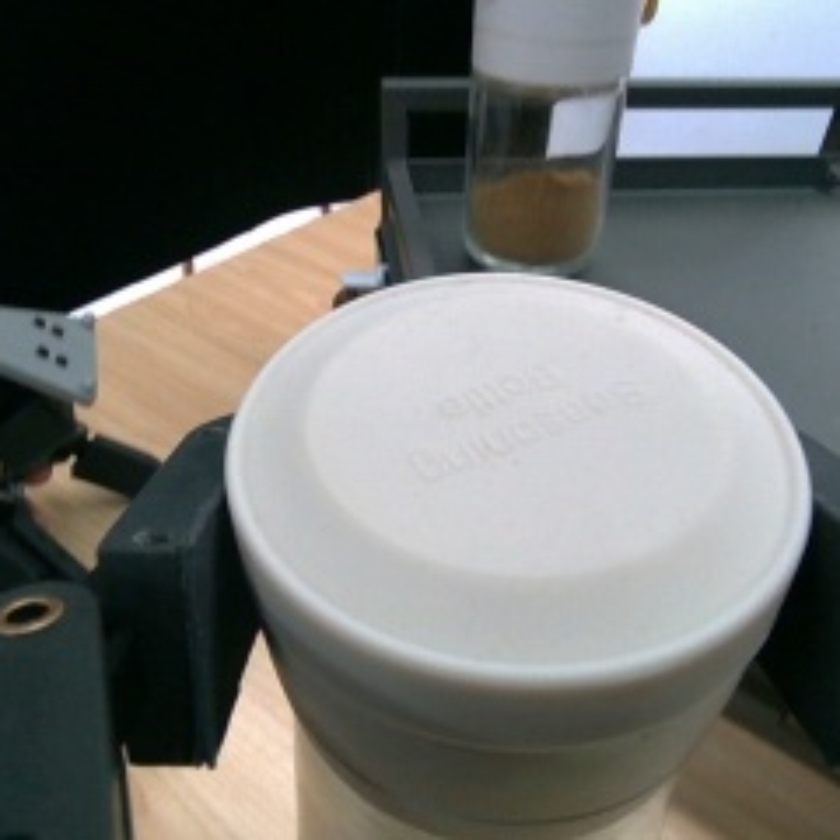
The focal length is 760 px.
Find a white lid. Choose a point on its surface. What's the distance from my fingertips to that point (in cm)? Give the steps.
Where the fingertips would meet: at (482, 479), depth ~ 11.2 cm
White lid: at (551, 43), depth ~ 24.7 cm
Ahead = object depth - fingertip depth = 24.7 - 11.2 = 13.5 cm
Right of the fingertips ~ 3.4 cm
Down from the fingertips ~ -13.2 cm
Distance = sqrt(ahead**2 + right**2 + down**2) = sqrt(13.5**2 + 3.4**2 + (-13.2)**2) = 19.2 cm
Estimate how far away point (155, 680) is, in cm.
7.0
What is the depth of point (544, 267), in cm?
30.1
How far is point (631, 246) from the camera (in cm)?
33.9
